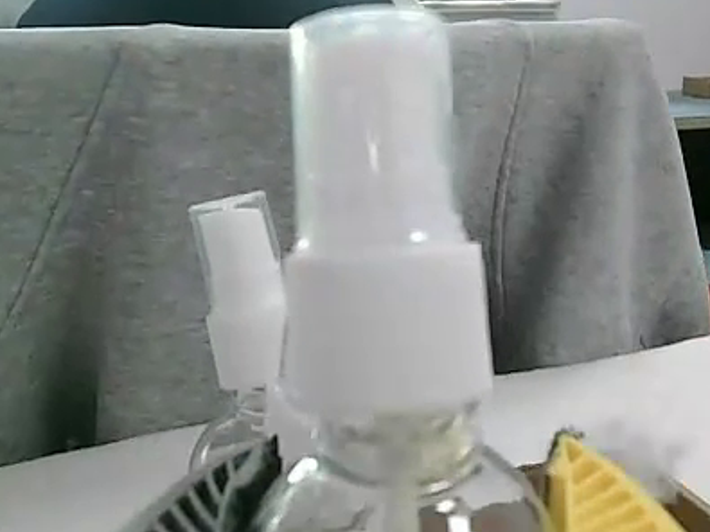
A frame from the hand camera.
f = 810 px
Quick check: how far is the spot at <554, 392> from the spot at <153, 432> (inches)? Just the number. 8.7
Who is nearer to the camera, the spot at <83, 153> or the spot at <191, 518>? spot at <191, 518>
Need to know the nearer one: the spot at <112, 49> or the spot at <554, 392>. spot at <112, 49>
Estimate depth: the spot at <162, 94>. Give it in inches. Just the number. 14.6
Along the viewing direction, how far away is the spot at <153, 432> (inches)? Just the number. 16.9
